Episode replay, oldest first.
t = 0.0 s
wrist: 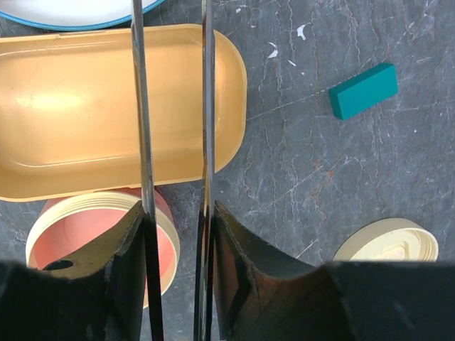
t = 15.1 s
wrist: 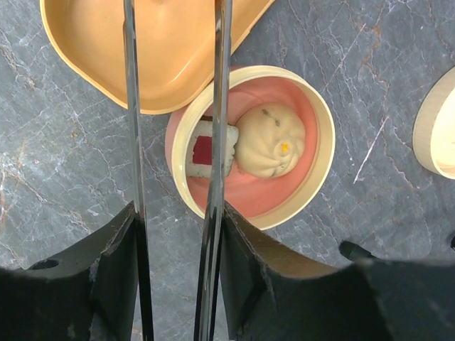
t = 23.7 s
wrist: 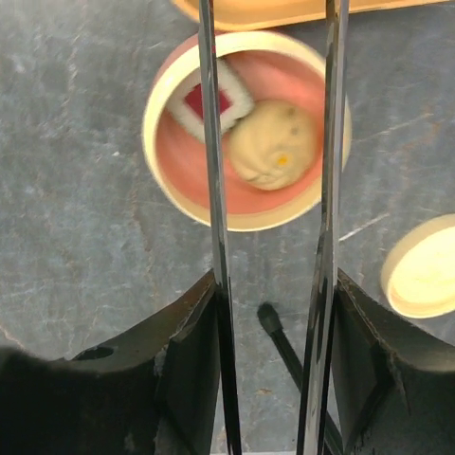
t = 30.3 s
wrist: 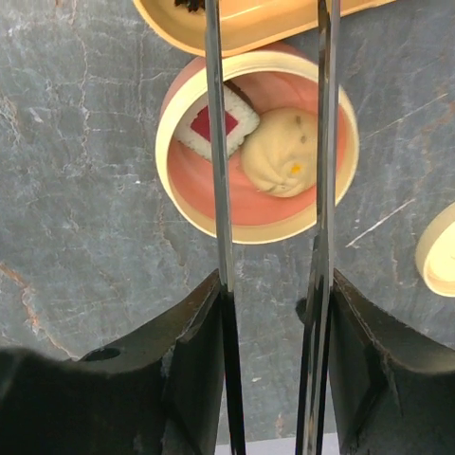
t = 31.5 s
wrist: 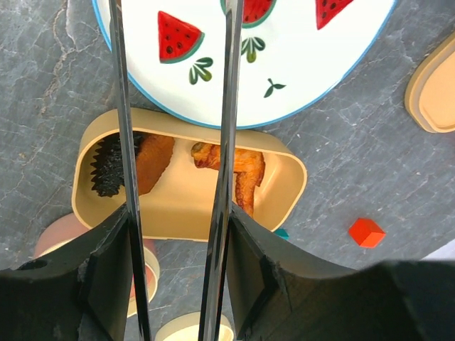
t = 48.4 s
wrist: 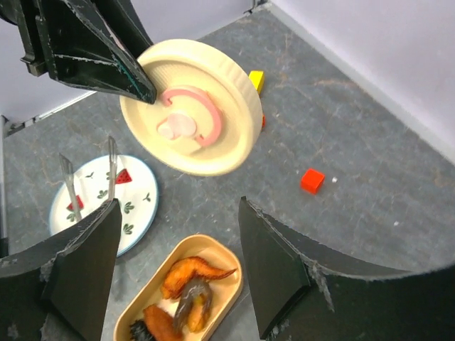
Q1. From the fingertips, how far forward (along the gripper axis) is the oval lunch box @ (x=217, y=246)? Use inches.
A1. 4.2 inches

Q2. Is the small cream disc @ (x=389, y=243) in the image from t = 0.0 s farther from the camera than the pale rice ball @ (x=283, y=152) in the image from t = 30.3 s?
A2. Yes

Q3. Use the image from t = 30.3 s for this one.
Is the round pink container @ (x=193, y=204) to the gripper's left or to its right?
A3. Left

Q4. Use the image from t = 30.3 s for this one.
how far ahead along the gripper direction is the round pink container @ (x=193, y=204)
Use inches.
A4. 3.6 inches

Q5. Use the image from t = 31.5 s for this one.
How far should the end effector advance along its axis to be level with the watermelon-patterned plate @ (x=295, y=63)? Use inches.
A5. 5.2 inches

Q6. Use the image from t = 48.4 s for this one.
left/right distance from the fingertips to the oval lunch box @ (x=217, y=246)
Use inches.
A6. Right: 2.0 inches

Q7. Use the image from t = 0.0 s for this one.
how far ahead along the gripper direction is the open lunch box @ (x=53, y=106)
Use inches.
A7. 3.7 inches

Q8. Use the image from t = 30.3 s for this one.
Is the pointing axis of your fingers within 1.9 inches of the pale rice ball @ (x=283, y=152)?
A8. Yes

